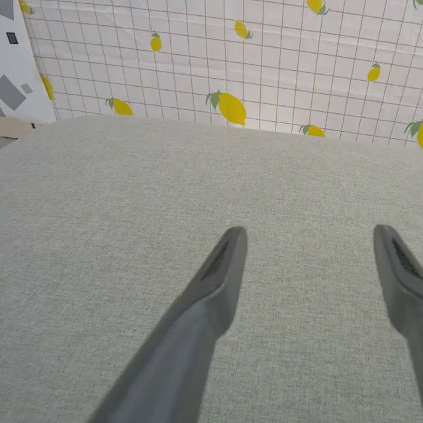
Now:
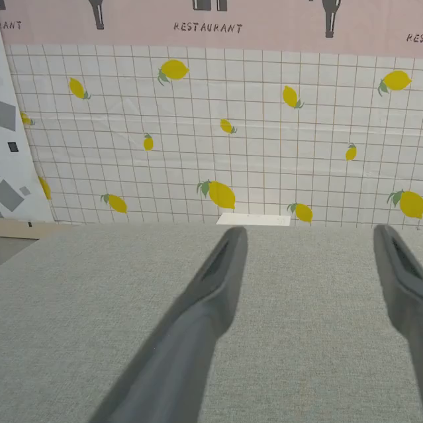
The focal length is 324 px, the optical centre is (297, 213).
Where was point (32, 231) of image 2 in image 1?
[36, 133]
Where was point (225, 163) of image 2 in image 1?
[237, 73]
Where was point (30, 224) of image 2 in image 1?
[33, 125]
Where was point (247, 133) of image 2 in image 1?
[263, 40]
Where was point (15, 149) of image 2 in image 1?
[14, 41]
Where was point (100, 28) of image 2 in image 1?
out of view
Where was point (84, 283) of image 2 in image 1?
[93, 164]
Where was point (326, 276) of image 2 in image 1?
[345, 179]
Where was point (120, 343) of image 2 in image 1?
[132, 218]
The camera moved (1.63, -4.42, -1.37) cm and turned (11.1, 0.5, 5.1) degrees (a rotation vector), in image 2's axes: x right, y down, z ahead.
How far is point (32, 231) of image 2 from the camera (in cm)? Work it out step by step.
Match in image 1: (36, 133)
Lens distortion: too large to triangulate
Depth ≈ 110.9 cm
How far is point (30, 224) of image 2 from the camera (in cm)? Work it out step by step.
Match in image 1: (33, 125)
Lens distortion: too large to triangulate
Depth ≈ 110.0 cm
